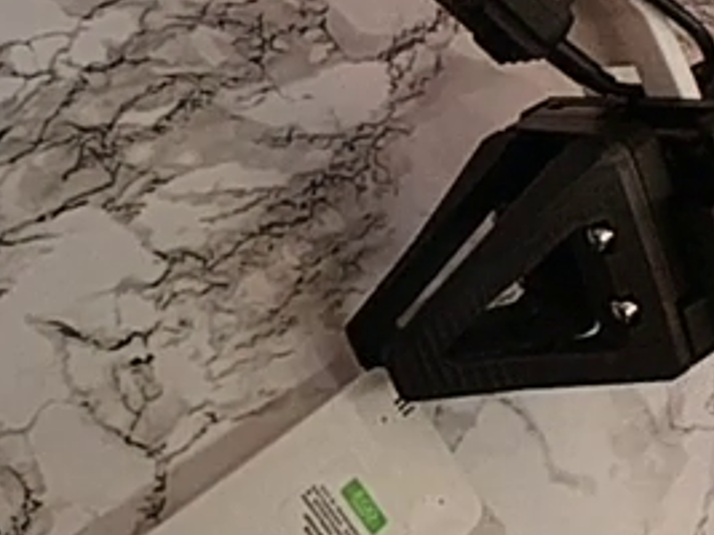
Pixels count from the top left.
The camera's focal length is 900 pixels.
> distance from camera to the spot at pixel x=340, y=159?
Its depth is about 30.9 cm.
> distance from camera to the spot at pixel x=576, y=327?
Its depth is about 24.7 cm.
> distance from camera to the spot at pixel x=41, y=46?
Its depth is about 25.9 cm.
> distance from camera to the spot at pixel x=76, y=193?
Its depth is about 24.3 cm.
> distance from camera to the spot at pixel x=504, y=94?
Its depth is about 38.3 cm.
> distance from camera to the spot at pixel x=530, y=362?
Its depth is about 23.3 cm.
